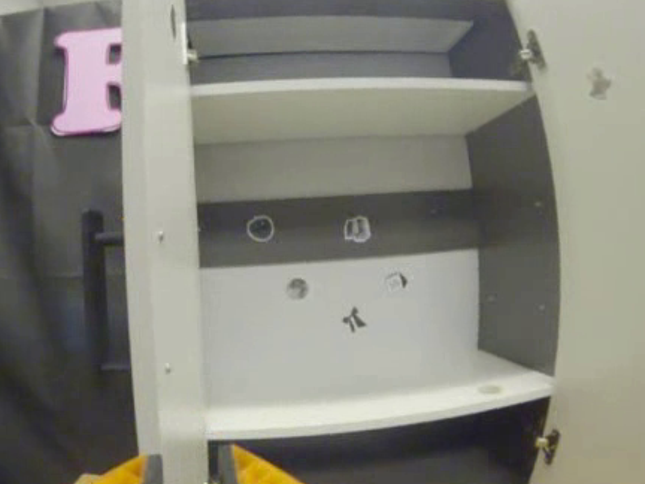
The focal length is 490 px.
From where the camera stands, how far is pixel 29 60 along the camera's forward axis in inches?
8.85

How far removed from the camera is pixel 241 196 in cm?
18.2

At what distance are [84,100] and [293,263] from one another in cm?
15.8

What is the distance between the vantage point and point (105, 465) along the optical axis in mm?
229

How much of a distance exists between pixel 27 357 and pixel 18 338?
0.045ft

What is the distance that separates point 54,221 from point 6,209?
3.1cm

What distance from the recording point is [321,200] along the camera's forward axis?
0.191 meters

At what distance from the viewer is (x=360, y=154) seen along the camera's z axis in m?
0.197

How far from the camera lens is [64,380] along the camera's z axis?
0.223 m

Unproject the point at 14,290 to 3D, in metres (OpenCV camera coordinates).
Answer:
(-0.164, 0.033, 0.218)

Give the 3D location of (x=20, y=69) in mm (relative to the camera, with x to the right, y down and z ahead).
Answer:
(-173, -118, 224)

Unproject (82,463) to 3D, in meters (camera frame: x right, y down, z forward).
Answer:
(-0.128, 0.151, 0.225)

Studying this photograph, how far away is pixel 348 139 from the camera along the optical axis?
0.196 meters

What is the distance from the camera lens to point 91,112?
0.229 m

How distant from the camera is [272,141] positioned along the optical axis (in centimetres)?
18.7
